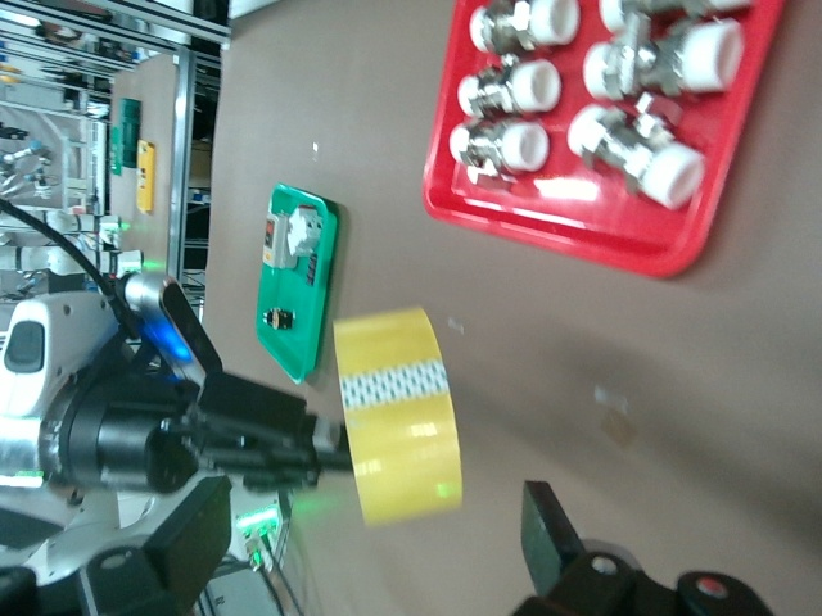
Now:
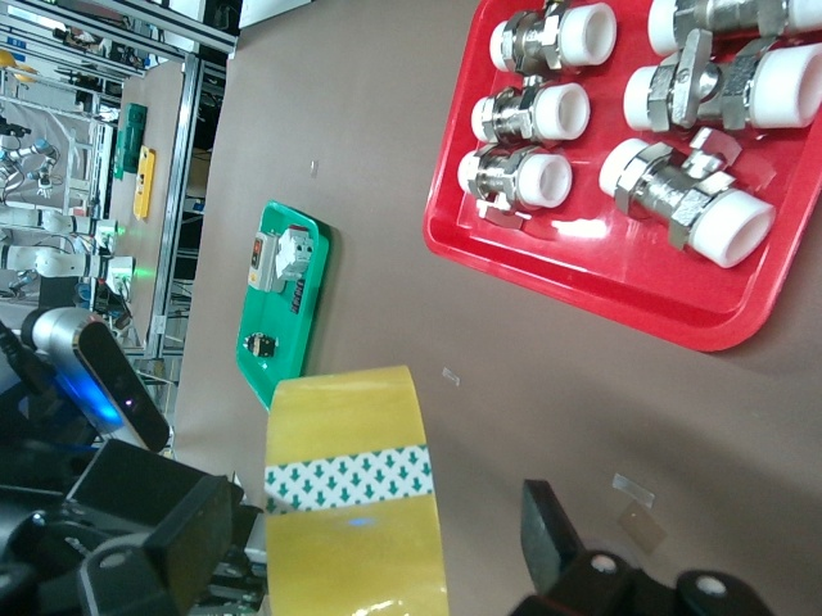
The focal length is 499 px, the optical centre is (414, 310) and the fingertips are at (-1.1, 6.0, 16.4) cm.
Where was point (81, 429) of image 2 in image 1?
[159, 366]
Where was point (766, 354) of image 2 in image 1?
[705, 276]
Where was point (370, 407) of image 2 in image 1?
[401, 337]
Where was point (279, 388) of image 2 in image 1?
[336, 329]
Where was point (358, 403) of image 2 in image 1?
[393, 335]
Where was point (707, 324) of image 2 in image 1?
[657, 255]
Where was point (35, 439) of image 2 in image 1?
[133, 373]
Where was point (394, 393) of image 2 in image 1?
[417, 327]
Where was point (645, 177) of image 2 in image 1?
[605, 138]
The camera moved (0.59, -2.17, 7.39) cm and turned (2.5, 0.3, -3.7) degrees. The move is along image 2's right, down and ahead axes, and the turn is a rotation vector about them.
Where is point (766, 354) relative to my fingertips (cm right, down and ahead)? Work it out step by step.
Same point in image 1: (705, 276)
Lens distortion: small
Corrected for the turn = (705, 276) rotated by (-2.5, -0.3, 3.7) degrees = (702, 317)
Parallax in x = 702 - 766 = -64 px
Pixels from centre = 702 - 414 = 288 px
Depth = (focal length * move right - pixels from centre * move ahead) / parallax = (499 * 0.59 - 288 * 7.39) / (-64) = (294.41 - 2128.32) / (-64) = -1833.91 / (-64) = 28.7 cm
Right of the camera ~ 20.5 cm
Down from the camera ~ 2.6 cm
Offset = (right, down, depth) - fingertips = (20.5, 2.6, 28.7) - (-1.1, 6.0, 16.4) = (21.6, -3.4, 12.3) cm
Between the fingers? no
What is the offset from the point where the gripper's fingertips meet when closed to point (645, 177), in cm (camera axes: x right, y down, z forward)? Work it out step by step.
Same point in image 1: (605, 138)
Lens distortion: small
Corrected for the turn = (605, 138) rotated by (-2.5, -0.3, 3.7) degrees = (609, 175)
Parallax in x = 609 - 645 = -36 px
Pixels from centre = 609 - 414 = 195 px
Depth = (focal length * move right - pixels from centre * move ahead) / parallax = (499 * 0.59 - 195 * 7.39) / (-36) = (294.41 - 1441.05) / (-36) = -1146.64 / (-36) = 31.9 cm
Right of the camera ~ 14.9 cm
Down from the camera ~ -8.6 cm
Offset = (right, down, depth) - fingertips = (14.9, -8.6, 31.9) - (-1.1, 6.0, 16.4) = (16.0, -14.6, 15.5) cm
Between the fingers? no
